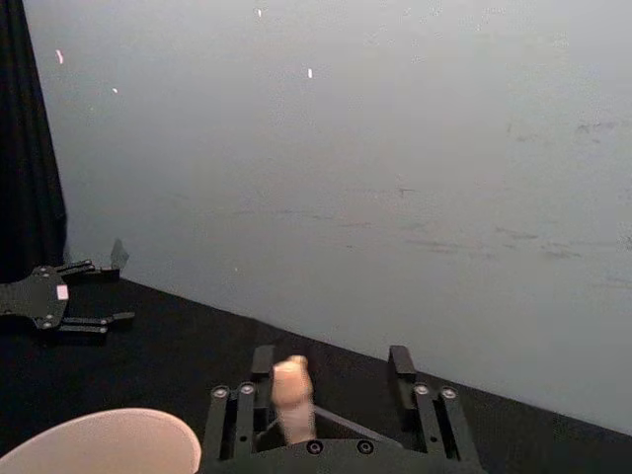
What's the range from the camera to pixel (120, 146)?
A) 7 cm
B) 34 cm
C) 73 cm
D) 16 cm

C) 73 cm

Estimate how far from the lens pixel (507, 216) is.
A) 64 cm
B) 40 cm

B) 40 cm

Tell me which of pixel (16, 177) and pixel (613, 162) is more distant from the lens.
A) pixel (613, 162)
B) pixel (16, 177)

B) pixel (16, 177)

